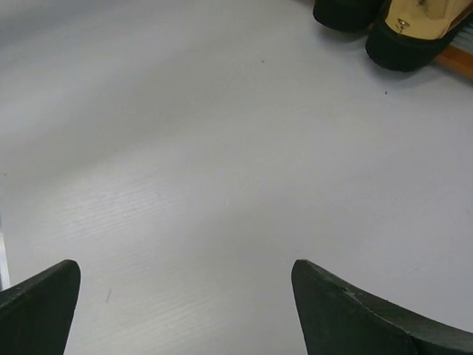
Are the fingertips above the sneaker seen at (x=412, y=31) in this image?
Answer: No.
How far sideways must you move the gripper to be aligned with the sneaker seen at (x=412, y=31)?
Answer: Close to 214 millimetres right.
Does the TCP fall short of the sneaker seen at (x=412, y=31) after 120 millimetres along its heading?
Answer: Yes
